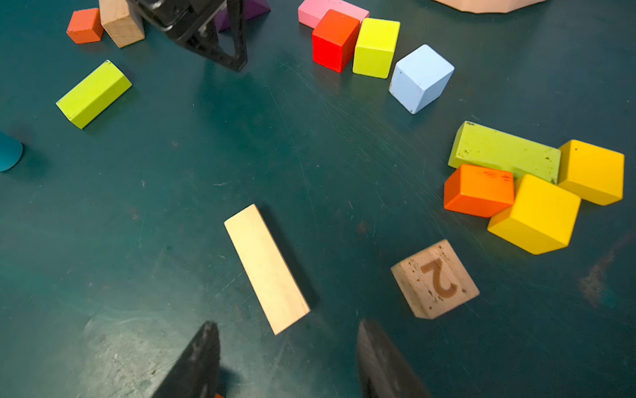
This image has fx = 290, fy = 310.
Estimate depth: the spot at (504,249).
21.0 centimeters or so.
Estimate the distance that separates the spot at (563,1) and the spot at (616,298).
Just about 24.0 centimeters.
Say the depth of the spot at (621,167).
The spot at (621,167) sits about 21.1 centimeters away.
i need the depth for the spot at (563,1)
Somewhere near 28.1 centimeters.
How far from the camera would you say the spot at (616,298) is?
It's 20.2 centimeters away.
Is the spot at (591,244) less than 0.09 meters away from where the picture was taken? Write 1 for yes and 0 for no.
0
